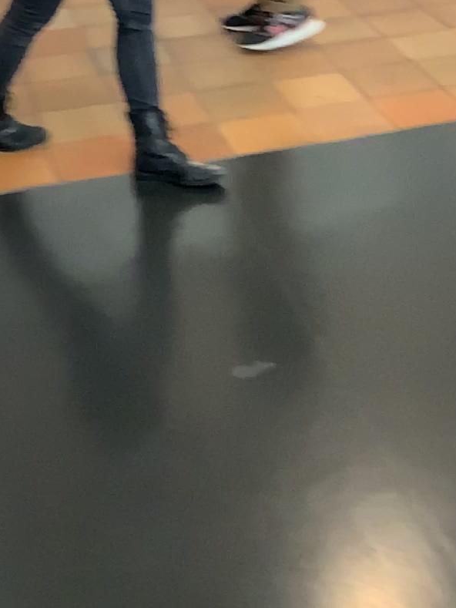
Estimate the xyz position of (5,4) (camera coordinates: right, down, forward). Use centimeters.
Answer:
(-60, -81, 327)

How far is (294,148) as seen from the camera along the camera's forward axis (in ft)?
11.4

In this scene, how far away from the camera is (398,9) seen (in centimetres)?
446

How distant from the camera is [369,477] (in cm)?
225

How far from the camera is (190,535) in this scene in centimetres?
215

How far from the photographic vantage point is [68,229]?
311 centimetres

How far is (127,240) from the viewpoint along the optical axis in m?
3.04

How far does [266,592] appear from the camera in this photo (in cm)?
203

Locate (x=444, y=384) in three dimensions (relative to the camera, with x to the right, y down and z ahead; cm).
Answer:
(44, 16, 248)

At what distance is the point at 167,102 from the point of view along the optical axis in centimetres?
379

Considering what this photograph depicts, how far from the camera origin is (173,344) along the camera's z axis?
2638 millimetres

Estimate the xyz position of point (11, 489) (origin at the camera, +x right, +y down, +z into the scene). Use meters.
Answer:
(-0.39, 0.33, 2.28)
